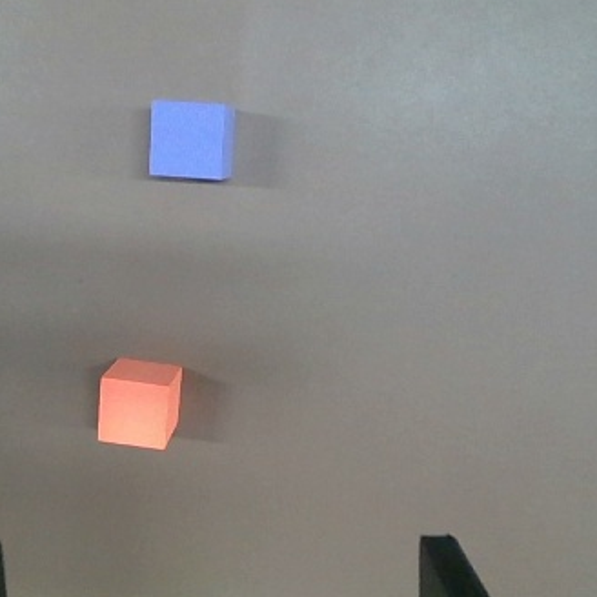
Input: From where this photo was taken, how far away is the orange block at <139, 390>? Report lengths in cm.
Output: ~61.9cm
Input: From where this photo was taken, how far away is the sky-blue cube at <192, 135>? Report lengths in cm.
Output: ~57.1cm
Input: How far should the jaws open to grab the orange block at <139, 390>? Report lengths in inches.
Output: ~2.7in
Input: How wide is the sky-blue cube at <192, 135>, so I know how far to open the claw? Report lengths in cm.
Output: ~6.5cm
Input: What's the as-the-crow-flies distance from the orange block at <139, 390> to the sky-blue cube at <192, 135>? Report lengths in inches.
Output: ~8.8in
